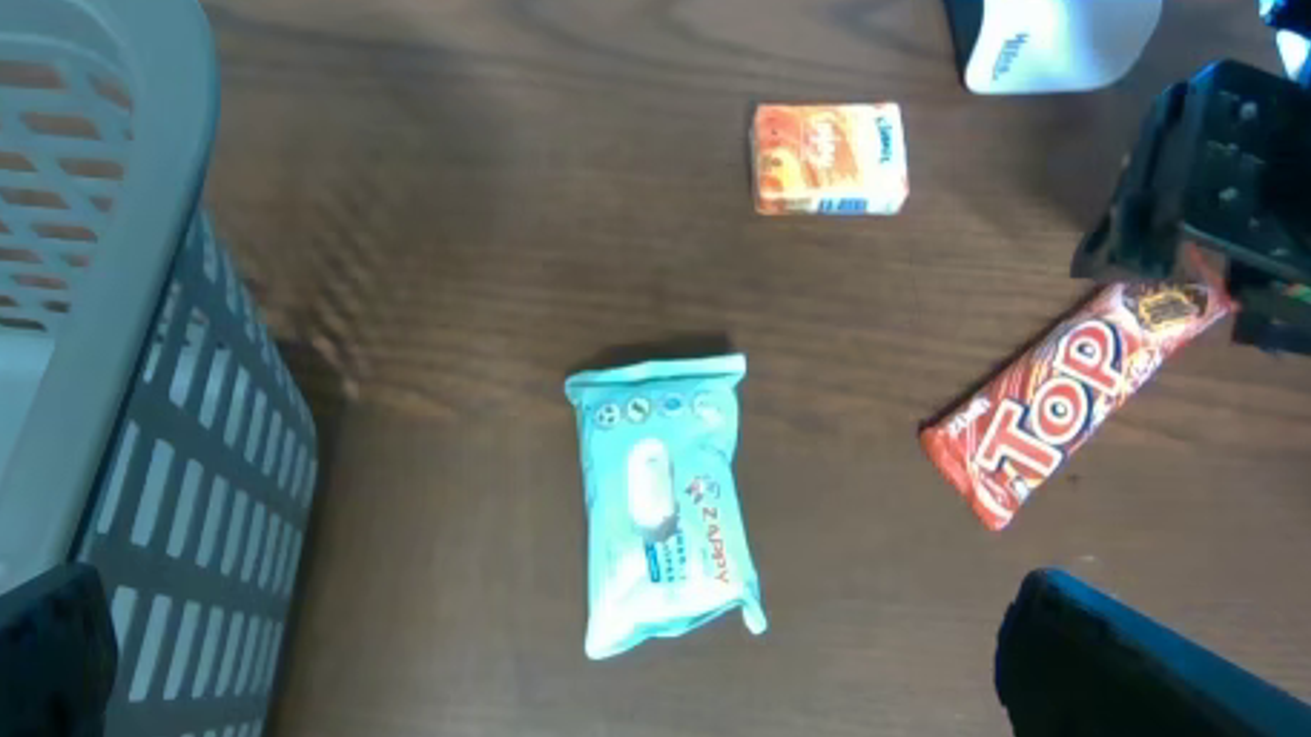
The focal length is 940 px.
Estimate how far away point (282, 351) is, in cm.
47.9
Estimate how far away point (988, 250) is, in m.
0.478
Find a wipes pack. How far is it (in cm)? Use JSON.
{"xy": [672, 574], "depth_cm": 39.2}
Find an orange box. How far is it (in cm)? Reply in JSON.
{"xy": [824, 144], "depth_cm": 47.6}
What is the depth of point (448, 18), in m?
0.558
